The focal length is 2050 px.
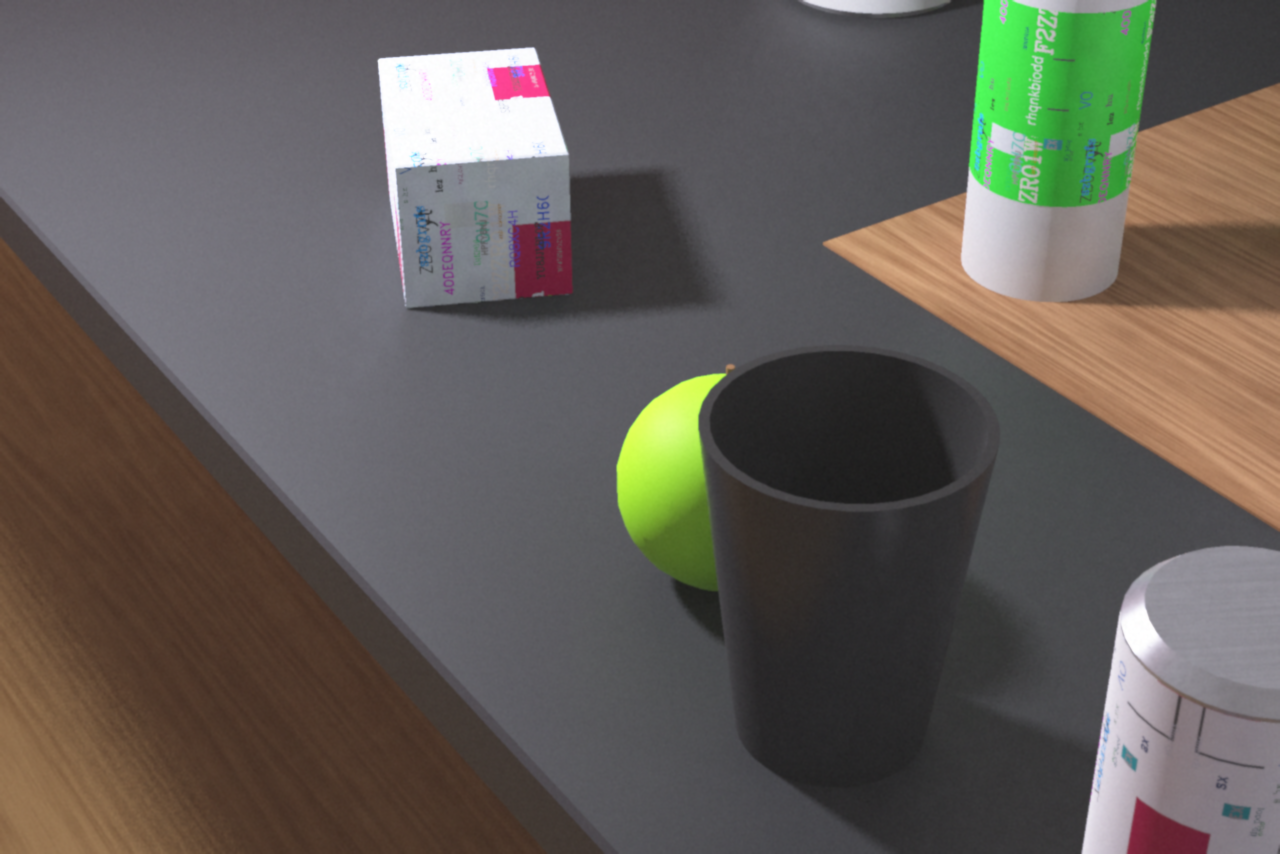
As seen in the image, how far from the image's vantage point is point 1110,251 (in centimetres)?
77.1

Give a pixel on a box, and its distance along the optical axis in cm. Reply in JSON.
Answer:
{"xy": [476, 178], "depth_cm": 74.7}

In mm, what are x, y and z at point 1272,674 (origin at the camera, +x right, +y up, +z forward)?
(120, -47, 390)

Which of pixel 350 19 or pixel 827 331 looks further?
pixel 350 19

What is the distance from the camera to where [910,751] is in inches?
22.08

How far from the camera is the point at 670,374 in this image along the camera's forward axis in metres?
0.733

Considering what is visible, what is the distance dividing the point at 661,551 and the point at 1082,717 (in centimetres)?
12.9

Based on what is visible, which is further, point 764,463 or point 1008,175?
point 1008,175

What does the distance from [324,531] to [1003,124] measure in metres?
0.286

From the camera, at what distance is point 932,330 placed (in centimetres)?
75.7

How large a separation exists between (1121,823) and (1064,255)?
374mm

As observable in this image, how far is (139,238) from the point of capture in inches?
32.30

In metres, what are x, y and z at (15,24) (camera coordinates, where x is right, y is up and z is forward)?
(-0.306, 0.197, 1.005)

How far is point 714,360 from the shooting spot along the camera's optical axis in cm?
74.1

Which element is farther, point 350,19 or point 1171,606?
point 350,19

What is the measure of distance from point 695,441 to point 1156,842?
0.710ft

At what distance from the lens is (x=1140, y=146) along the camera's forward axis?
88.2cm

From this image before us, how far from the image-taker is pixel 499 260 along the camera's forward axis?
0.767 m
